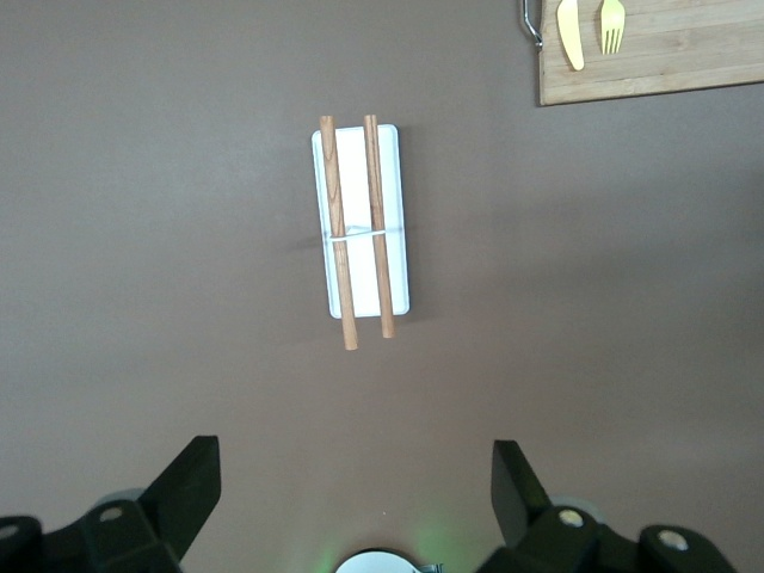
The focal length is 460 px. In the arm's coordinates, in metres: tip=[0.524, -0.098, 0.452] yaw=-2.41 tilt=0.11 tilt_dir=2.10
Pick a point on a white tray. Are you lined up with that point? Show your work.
White tray: pixel (361, 221)
Spot straight below the gripper: (383, 284)
Offset right in the image ≈ -0.028 m
Offset up in the image ≈ 0.066 m
Image right, in the arm's axes = (cos(yaw), sin(yaw)) = (cos(-2.41), sin(-2.41)) = (-0.744, -0.668)
Image up, in the arm's axes = (-sin(yaw), cos(yaw)) = (0.668, -0.744)
Move = offset right × image right + offset up × image up = -0.028 × (-0.744, -0.668) + 0.066 × (0.668, -0.744) = (0.065, -0.030) m
Target = tip + move = (0.524, -0.098) + (0.065, -0.030) = (0.589, -0.128) m
Length of the move = √(0.065² + (-0.030)²) = 0.072 m
Lined up (within 0.02 m)? 0.072 ≥ 0.02, so no
